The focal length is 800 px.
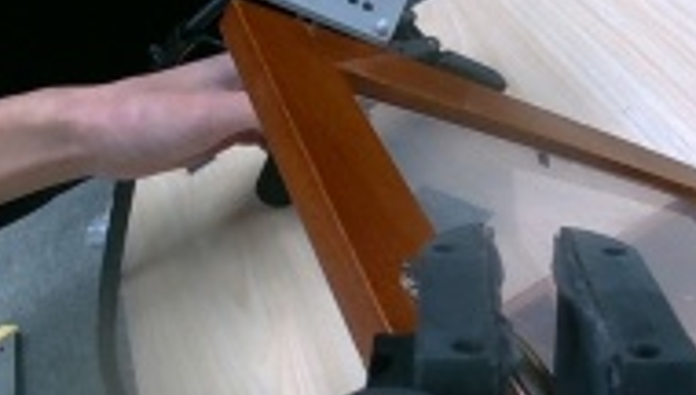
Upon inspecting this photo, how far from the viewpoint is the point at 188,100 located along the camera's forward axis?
390 mm

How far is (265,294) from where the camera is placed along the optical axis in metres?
0.45

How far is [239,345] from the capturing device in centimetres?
42.9

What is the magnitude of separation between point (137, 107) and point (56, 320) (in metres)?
1.39

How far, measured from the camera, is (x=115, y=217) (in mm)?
542

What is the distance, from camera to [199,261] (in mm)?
489

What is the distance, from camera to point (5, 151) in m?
0.42

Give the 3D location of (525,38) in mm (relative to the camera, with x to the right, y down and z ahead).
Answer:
(111, -99, 492)

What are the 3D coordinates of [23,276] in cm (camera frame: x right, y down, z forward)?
(-69.5, 17.5, 182.3)

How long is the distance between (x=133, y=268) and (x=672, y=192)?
0.33 metres

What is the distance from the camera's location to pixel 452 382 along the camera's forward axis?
8.0 centimetres

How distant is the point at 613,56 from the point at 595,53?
0.01m

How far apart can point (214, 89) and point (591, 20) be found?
233 mm

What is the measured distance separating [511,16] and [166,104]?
0.777ft

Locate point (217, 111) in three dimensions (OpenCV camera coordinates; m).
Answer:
(-0.059, -0.039, 0.385)

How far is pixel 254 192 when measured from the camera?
51.0 cm

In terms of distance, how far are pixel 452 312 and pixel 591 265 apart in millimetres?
21

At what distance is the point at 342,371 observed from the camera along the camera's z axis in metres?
0.39
